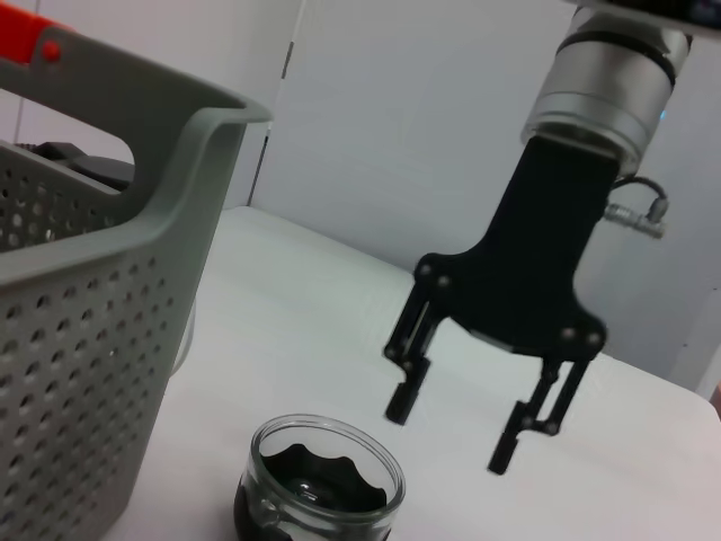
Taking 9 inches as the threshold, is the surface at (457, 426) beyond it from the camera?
yes
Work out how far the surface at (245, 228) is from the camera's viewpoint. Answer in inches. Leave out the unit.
30.2
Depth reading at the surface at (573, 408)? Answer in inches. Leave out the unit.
23.0
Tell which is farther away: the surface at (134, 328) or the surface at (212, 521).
surface at (212, 521)
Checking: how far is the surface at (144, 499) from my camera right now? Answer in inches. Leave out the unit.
12.8
